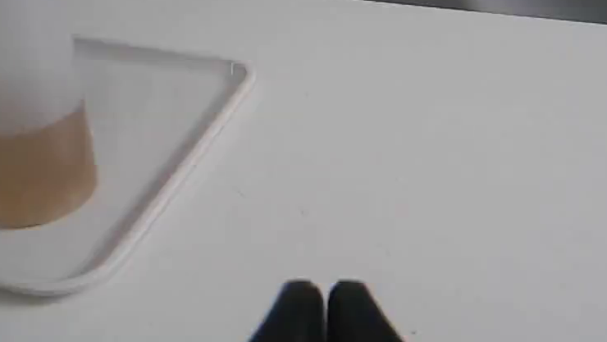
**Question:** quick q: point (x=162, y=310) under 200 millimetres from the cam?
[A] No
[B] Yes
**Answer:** A

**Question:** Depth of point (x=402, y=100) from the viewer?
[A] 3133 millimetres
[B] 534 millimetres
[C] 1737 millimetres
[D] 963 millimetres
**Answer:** B

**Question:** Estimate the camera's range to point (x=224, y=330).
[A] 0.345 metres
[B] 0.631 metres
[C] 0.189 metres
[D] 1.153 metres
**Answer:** A

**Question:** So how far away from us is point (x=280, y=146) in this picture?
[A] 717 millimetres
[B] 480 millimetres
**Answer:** B

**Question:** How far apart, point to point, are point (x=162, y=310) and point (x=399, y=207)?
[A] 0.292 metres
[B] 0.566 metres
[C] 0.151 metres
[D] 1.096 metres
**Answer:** C

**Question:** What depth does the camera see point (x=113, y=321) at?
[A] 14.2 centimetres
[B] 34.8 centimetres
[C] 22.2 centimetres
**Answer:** B

